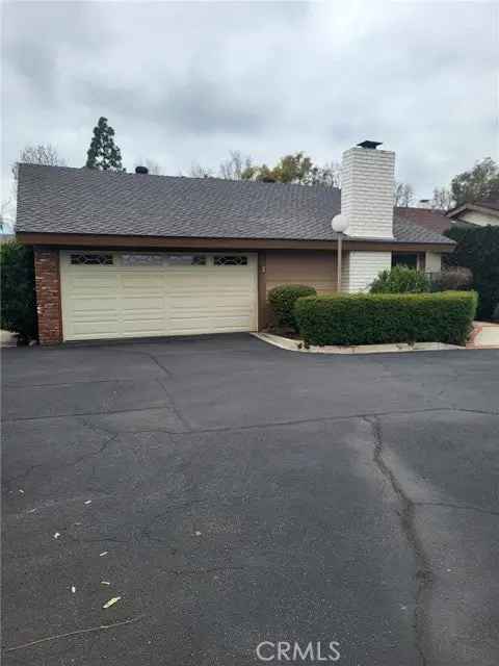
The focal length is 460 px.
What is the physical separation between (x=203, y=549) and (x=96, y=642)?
0.85 m

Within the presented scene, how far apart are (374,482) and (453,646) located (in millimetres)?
1714

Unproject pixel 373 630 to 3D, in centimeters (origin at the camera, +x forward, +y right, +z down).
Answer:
(215, 58, 138)

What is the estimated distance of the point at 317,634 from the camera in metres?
2.13

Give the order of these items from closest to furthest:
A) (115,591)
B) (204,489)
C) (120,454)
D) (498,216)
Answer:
1. (115,591)
2. (204,489)
3. (120,454)
4. (498,216)

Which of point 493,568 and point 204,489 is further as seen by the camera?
point 204,489

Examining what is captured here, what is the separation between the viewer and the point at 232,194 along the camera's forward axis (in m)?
15.4

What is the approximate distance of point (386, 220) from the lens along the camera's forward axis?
1380cm

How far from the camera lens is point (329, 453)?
4371 mm

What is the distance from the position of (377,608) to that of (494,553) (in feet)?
3.14

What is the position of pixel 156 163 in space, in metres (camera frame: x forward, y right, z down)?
(37.12, -7.46, -13.55)

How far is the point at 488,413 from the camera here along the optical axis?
5570 mm

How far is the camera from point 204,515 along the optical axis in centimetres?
324

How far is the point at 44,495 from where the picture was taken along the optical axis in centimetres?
356

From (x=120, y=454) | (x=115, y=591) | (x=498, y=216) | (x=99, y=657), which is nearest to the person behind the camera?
(x=99, y=657)

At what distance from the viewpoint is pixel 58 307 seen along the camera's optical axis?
1148 cm

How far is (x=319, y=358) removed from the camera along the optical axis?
948 cm

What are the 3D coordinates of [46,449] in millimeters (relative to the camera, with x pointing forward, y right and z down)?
(4520, -1985, 1132)

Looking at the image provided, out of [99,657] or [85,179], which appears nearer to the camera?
[99,657]

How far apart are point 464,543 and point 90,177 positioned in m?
14.6

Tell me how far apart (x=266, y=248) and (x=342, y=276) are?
2813mm

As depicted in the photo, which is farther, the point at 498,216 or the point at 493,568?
the point at 498,216

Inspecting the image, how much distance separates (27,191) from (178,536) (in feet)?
40.3
